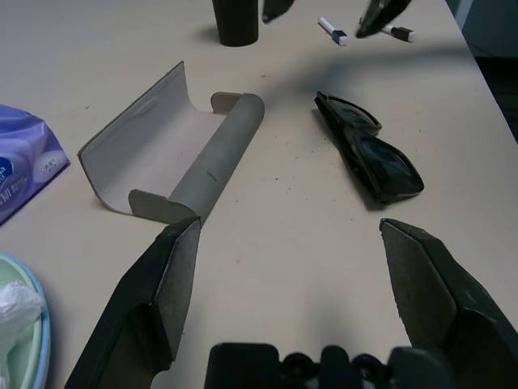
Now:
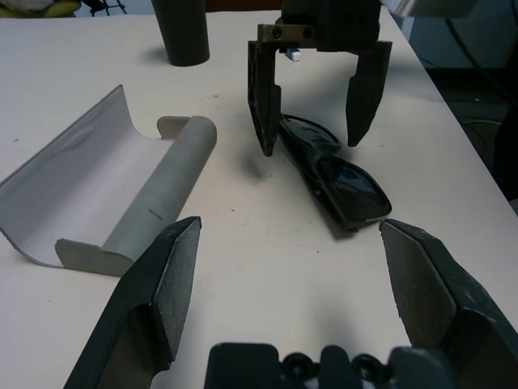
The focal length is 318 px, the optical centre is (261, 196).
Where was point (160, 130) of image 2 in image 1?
[213, 105]
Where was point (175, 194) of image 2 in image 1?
[227, 160]
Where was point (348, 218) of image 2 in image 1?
[382, 191]
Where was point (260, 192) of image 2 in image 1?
[302, 165]
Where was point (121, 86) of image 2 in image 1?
[182, 62]
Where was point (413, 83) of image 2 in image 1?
[459, 72]
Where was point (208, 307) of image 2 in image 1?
[254, 255]
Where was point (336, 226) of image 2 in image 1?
[370, 198]
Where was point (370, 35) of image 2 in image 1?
moved
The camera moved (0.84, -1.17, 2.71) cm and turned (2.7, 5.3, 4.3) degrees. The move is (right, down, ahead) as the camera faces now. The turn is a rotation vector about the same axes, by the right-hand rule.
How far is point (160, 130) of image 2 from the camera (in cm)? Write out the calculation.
Match in image 1: (213, 105)
Lens distortion: small
Without the rotation = (213, 105) rotated by (-2.7, -5.3, -4.3) degrees = (177, 124)
Disparity in x = 177 - 160 = 17 px
Pixels from centre = 177 - 261 = -84 px
Depth = (focal length · move right - pixels from centre · move ahead) / disparity = (318 · 0.84 - (-84) · 2.71) / 17 = (267.12 - (-227.64)) / 17 = 494.76 / 17 = 29.1 cm
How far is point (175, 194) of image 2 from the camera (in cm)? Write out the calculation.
Match in image 1: (227, 160)
Lens distortion: small
Without the rotation = (227, 160) rotated by (-2.7, -5.3, -4.3) degrees = (195, 178)
Disparity in x = 195 - 175 = 20 px
Pixels from centre = 195 - 261 = -66 px
Depth = (focal length · move right - pixels from centre · move ahead) / disparity = (318 · 0.84 - (-66) · 2.71) / 20 = (267.12 - (-178.86)) / 20 = 445.98 / 20 = 22.3 cm
